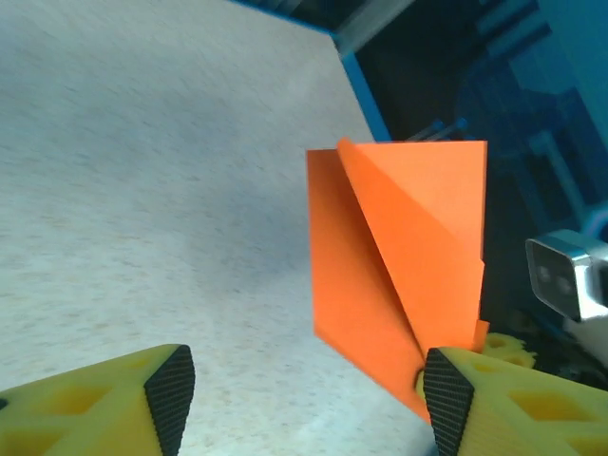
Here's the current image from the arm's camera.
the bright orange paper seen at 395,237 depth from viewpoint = 178 millimeters
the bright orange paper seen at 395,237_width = 89 millimeters
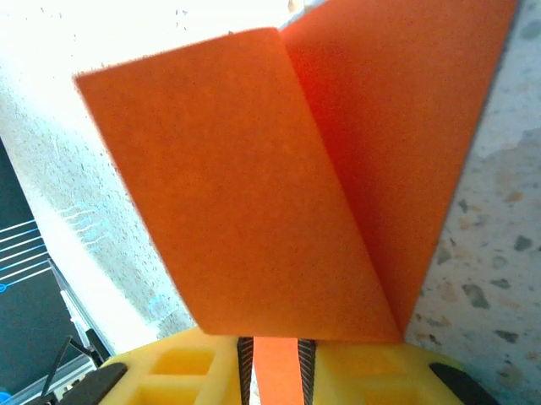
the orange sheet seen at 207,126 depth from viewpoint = 54 millimeters
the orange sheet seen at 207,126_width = 35 millimeters
